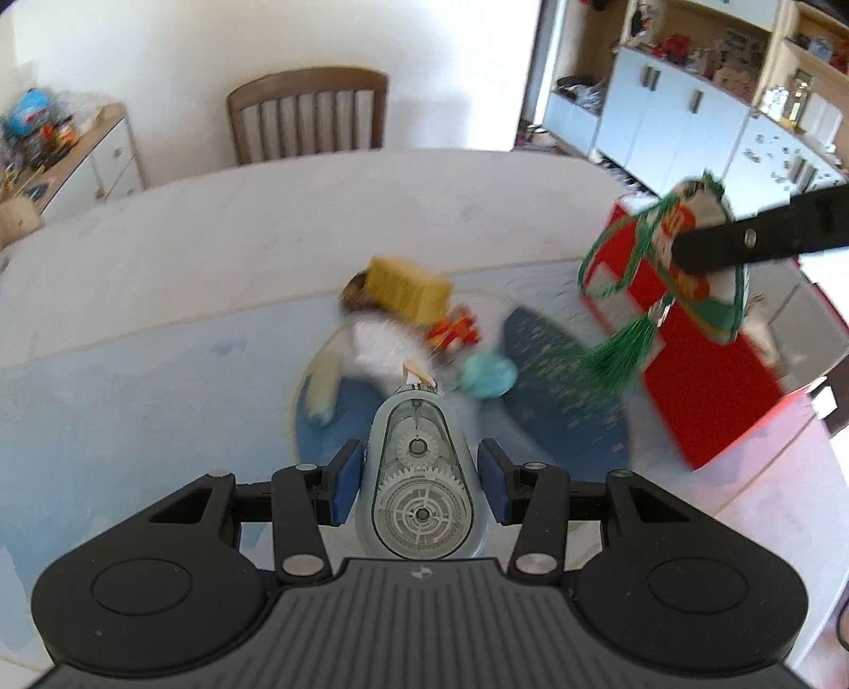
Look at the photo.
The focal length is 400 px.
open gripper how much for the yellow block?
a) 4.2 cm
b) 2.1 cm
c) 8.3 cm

a

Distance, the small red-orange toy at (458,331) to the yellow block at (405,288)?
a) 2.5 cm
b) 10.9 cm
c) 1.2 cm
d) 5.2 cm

d

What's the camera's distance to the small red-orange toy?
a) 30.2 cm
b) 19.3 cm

a

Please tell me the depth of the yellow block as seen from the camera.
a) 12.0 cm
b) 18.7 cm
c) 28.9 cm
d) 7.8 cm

c

